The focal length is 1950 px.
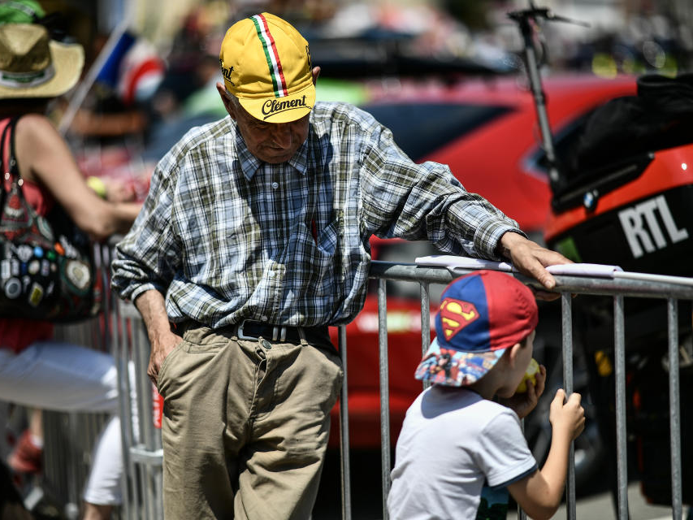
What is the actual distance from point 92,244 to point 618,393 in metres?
3.14

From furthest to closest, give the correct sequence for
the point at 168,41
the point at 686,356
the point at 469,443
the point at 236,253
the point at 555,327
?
the point at 168,41, the point at 555,327, the point at 686,356, the point at 236,253, the point at 469,443

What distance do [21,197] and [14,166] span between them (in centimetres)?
11

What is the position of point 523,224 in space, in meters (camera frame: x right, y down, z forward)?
(0.89, -0.18, 9.76)

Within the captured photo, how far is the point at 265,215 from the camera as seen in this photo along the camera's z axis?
16.9 ft

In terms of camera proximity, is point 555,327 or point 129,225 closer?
point 129,225

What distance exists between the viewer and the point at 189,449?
5.17 metres

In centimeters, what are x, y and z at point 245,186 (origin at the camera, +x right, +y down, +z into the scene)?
(-27, -20, 517)

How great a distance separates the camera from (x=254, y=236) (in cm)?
514

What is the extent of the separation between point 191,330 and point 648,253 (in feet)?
4.98

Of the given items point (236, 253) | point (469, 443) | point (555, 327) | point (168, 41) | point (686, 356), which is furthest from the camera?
point (168, 41)

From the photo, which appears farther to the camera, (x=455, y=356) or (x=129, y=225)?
(x=129, y=225)

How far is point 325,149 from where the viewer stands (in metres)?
5.22

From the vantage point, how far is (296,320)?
5.11 metres

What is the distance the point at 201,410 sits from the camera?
5131 mm

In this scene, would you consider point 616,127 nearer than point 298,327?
No

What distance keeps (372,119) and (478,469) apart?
1.35 metres

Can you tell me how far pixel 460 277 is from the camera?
4.88 meters

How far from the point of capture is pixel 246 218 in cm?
516

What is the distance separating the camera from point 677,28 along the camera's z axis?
24.8m

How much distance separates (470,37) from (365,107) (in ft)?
81.8

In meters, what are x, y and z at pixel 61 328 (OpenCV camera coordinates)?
(-1.23, 0.30, 8.38)

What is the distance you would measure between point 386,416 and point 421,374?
1.10m
